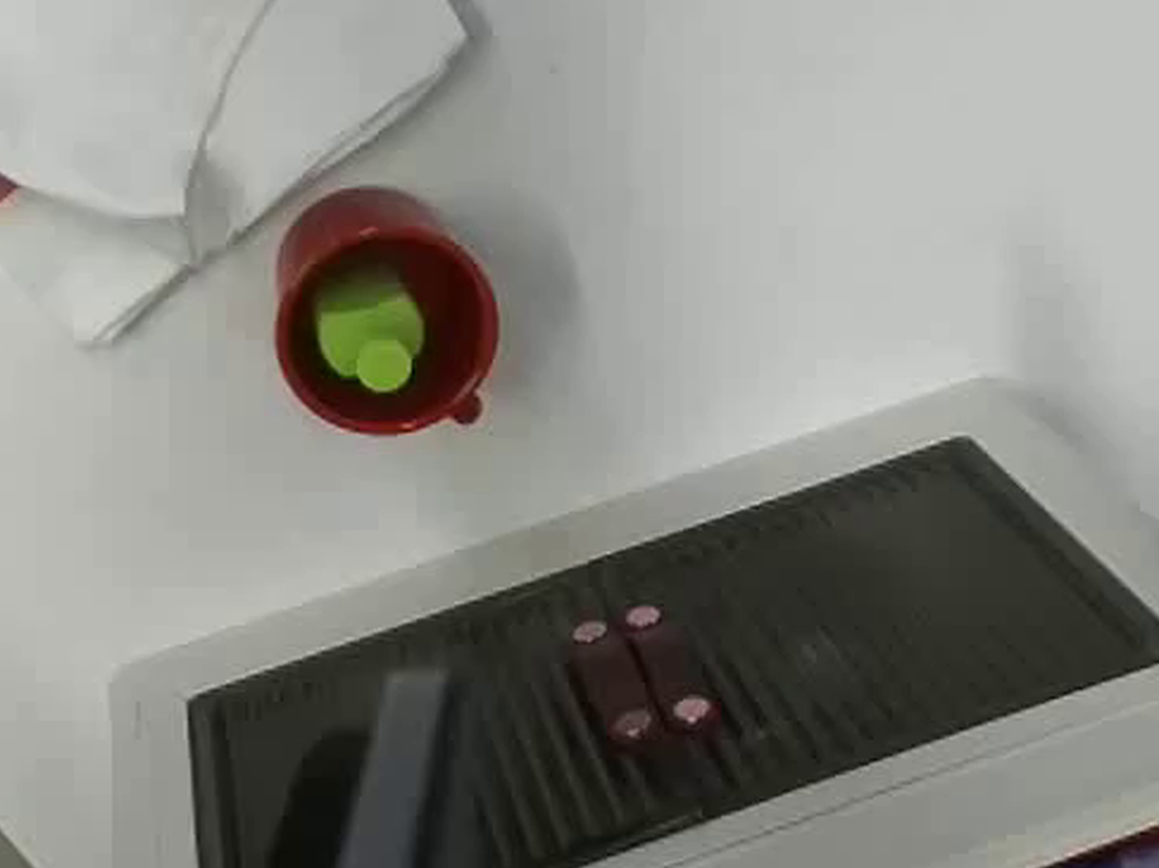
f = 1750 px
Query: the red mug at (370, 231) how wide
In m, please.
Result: ~0.09 m
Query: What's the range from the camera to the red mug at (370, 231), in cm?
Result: ~72 cm
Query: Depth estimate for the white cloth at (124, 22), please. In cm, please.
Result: ~70 cm
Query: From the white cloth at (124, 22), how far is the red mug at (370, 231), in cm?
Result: ~13 cm
